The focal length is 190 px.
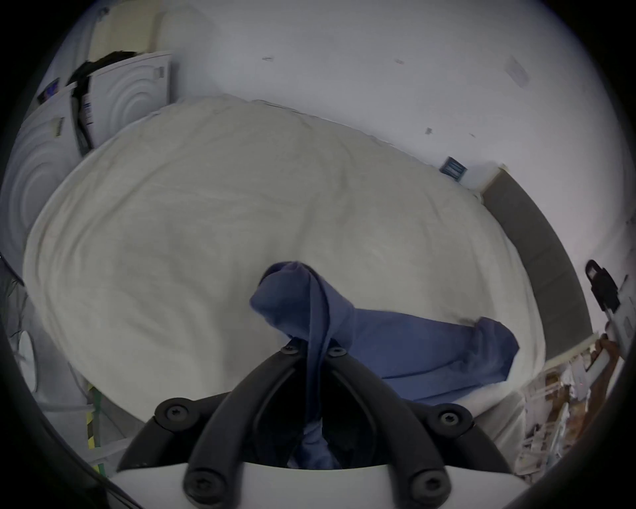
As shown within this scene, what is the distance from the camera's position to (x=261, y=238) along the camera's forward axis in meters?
0.28

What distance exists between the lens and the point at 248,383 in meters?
0.06

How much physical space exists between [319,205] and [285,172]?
11.8cm

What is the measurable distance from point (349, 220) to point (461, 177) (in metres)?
1.21

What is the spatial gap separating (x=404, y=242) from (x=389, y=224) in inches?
2.02

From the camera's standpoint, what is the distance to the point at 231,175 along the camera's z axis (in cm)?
33.1

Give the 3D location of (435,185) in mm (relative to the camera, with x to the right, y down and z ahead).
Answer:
(513, -307, 688)

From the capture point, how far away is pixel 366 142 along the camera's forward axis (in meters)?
0.71

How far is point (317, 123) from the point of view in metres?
0.69

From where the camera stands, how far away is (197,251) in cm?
23.3

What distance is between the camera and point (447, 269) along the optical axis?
14.99 inches

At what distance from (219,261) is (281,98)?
102.8 centimetres

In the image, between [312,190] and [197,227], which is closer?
[197,227]

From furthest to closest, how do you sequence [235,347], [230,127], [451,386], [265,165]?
1. [230,127]
2. [265,165]
3. [451,386]
4. [235,347]

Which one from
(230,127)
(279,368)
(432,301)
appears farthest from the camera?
(230,127)

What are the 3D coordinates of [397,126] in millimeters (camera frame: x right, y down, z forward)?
(443, -723, 840)

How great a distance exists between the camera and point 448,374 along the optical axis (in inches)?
8.82

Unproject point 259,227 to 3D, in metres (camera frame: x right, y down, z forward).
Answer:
(-0.092, -0.045, 0.286)

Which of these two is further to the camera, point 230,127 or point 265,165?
point 230,127

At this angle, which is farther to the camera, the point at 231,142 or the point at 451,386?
the point at 231,142

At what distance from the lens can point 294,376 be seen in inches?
2.89

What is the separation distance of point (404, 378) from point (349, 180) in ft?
1.39

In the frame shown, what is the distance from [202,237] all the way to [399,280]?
33.2 cm
